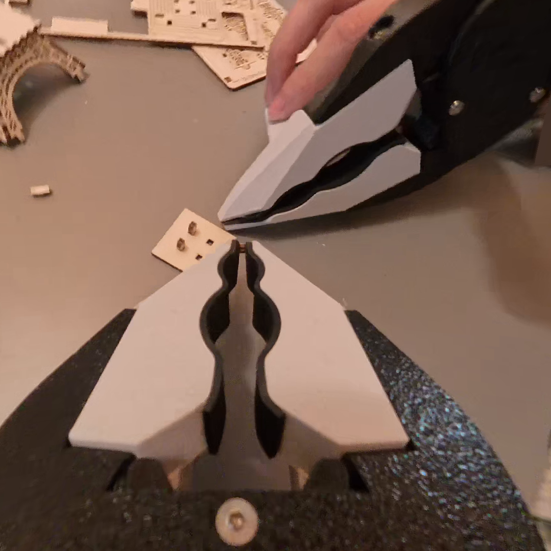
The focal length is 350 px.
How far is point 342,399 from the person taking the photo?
0.242 feet

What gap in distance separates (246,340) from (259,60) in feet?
0.643

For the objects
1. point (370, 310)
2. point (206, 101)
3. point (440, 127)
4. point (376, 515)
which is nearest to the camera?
point (376, 515)

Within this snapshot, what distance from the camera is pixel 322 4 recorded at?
15.4 cm

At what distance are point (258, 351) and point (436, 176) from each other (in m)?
0.131

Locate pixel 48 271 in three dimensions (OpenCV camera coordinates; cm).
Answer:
(-10.6, -0.2, 15.3)

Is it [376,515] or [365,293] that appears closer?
[376,515]

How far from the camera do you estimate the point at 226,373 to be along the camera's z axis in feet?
0.516

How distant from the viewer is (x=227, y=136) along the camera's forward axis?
214mm

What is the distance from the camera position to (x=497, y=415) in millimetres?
186

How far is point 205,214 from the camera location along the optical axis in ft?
0.616

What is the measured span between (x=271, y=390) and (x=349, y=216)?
15.7 cm

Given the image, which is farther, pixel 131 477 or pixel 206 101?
pixel 206 101

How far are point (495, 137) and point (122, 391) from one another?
19.9 centimetres

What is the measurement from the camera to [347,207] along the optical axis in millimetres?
189

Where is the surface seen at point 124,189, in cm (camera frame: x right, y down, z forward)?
(-8.1, -4.6, 18.0)

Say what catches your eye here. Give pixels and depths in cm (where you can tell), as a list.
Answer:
- stray peg (39, 190): 16.3 cm
- tiny wooden peg (243, 248)
- grey table (116, 145): 19.0 cm

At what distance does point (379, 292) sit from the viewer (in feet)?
0.647
